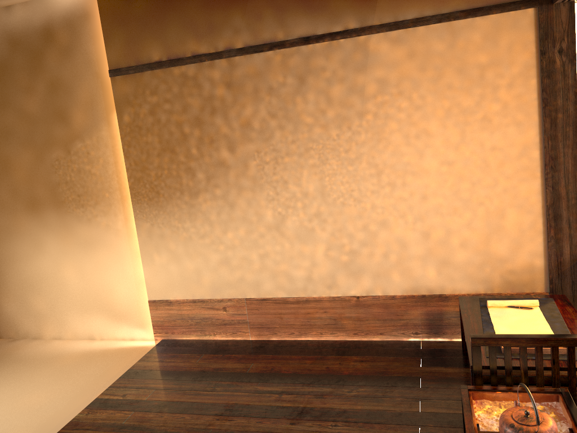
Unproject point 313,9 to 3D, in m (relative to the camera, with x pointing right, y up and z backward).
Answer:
(0.16, 1.21, -3.14)

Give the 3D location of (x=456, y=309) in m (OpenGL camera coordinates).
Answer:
(1.09, -0.70, -3.24)

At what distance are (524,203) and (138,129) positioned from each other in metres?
2.64

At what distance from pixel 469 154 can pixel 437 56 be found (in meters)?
0.62

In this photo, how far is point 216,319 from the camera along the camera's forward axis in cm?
372

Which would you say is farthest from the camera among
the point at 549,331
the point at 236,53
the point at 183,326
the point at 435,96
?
the point at 183,326

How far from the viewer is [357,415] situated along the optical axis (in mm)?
2590

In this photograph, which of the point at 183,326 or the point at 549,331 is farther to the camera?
the point at 183,326

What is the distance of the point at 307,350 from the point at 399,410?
909 mm

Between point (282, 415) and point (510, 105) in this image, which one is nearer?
point (282, 415)

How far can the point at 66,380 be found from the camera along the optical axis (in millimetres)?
3466

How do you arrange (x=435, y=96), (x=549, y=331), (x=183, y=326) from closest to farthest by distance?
(x=549, y=331) < (x=435, y=96) < (x=183, y=326)

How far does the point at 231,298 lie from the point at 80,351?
4.38 feet

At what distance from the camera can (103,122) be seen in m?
3.74

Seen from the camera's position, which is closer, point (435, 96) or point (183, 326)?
point (435, 96)

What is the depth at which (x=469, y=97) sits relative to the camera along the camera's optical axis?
300 centimetres

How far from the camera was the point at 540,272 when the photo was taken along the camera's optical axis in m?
3.07

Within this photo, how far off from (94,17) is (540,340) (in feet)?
11.4

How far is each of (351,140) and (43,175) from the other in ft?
8.06

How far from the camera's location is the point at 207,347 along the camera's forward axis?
363cm

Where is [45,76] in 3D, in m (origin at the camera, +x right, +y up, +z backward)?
(-1.84, 0.95, -3.79)

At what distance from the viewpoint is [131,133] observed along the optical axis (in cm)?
363

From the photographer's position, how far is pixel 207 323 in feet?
12.3
